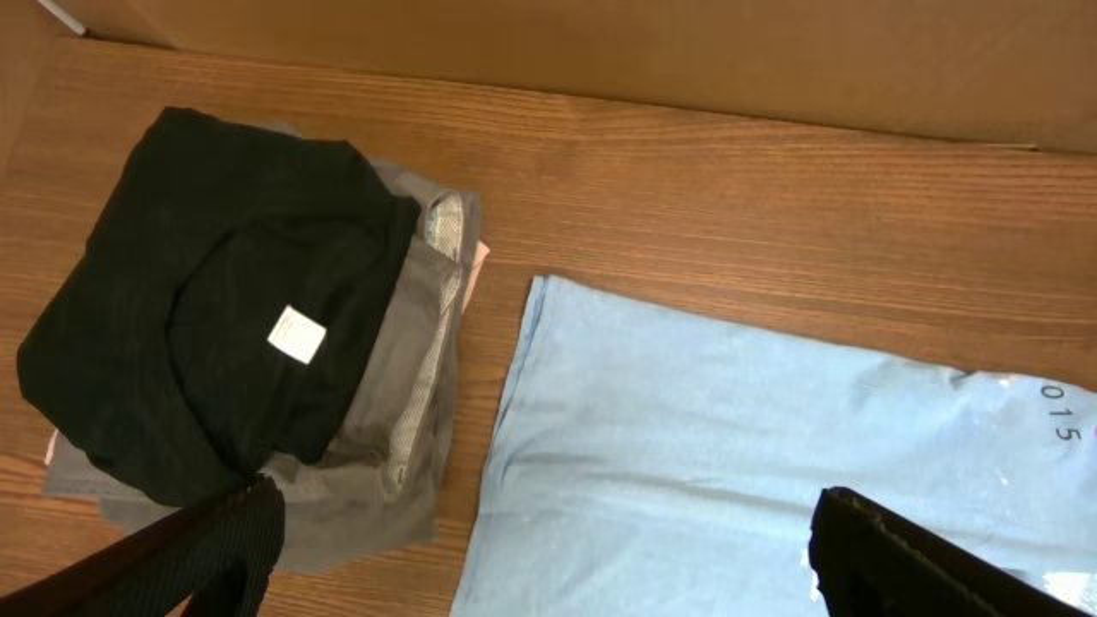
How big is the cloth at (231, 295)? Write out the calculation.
Actual span ≈ 24.0 cm
Endpoints: (126, 481), (319, 142)
Span in the image = sqrt((319 - 126)^2 + (481 - 142)^2) = 390 px
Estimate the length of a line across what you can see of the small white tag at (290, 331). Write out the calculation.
Actual span ≈ 3.1 cm
Endpoints: (276, 323), (317, 347)
Span in the image = sqrt((317 - 276)^2 + (347 - 323)^2) = 48 px
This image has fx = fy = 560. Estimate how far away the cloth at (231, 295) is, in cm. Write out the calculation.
Depth = focal length * actual span / span in the image = 560 * 24.0 / 390 = 34.5 cm
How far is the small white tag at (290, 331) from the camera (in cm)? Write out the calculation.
Depth = focal length * actual span / span in the image = 560 * 3.1 / 48 = 36.2 cm
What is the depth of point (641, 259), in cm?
47.6
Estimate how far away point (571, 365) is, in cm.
45.7
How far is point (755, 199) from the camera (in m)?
0.488
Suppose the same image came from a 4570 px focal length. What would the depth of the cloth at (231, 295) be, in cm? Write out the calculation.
Depth = focal length * actual span / span in the image = 4570 * 24.0 / 390 = 281.2 cm
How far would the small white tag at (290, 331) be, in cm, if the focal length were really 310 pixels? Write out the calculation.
Depth = focal length * actual span / span in the image = 310 * 3.1 / 48 = 20.0 cm
